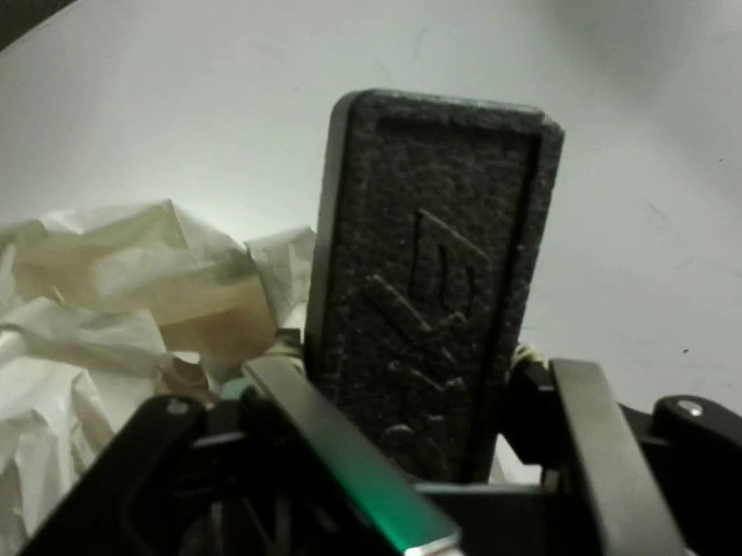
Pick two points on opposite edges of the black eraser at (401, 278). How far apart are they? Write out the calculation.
Physical span: about 4.9 cm
Endpoints: (314, 261), (525, 304)
Span in pixels = sqrt((525 - 314)^2 + (304 - 261)^2) = 215 px
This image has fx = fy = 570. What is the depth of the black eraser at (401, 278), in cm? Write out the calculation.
Depth = focal length * physical span / span in pixels = 570 * 4.9 / 215 = 13.0 cm
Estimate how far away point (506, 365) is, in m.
0.13
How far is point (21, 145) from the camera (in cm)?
26.7
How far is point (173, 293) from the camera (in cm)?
21.9
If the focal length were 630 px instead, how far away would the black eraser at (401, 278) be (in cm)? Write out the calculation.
Depth = focal length * physical span / span in pixels = 630 * 4.9 / 215 = 14.4 cm
